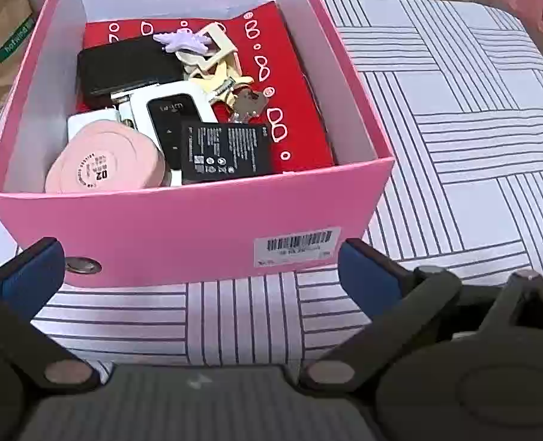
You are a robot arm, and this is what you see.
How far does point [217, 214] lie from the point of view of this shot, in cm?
21.7cm
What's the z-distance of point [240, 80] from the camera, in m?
0.353m
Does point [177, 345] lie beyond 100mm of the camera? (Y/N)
Y
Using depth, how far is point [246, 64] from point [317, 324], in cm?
22.8cm
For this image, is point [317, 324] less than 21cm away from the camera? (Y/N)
N
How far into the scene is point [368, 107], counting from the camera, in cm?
23.1cm
